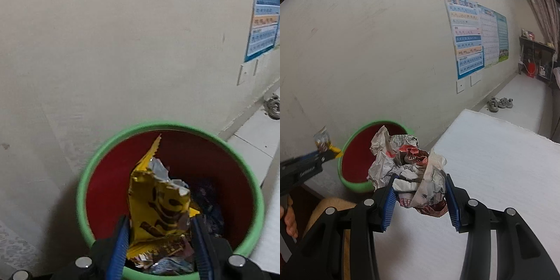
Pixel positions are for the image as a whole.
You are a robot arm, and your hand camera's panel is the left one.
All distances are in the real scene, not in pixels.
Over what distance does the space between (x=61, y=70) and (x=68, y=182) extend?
0.224 m

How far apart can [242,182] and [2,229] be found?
43.5 cm

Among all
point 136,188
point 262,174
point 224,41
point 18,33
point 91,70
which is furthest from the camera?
point 262,174

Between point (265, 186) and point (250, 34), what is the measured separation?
0.604 meters

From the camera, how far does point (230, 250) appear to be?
0.258ft

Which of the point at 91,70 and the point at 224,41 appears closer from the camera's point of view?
the point at 91,70

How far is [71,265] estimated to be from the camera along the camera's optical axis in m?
0.073

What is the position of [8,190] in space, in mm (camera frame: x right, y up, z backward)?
(-231, -79, -318)

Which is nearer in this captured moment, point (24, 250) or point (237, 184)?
point (237, 184)

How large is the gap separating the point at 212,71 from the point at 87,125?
1.354 ft

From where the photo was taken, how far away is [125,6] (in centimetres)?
30.9

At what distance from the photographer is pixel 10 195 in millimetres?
324

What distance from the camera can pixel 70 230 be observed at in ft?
1.598

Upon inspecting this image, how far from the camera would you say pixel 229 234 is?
290mm

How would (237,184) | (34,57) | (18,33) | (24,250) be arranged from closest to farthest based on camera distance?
(18,33) → (34,57) → (237,184) → (24,250)

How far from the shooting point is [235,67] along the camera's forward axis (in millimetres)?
699

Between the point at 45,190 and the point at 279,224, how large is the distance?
40.2 centimetres

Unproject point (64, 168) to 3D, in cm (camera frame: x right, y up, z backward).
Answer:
(-14.4, -5.1, -39.5)

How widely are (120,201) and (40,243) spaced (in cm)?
24.6

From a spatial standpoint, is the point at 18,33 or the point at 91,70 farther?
the point at 91,70

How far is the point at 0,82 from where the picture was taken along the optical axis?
0.239 metres

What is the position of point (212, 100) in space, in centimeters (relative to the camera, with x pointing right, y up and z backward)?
(24.1, 13.8, -69.4)

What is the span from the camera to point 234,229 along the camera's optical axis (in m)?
0.277
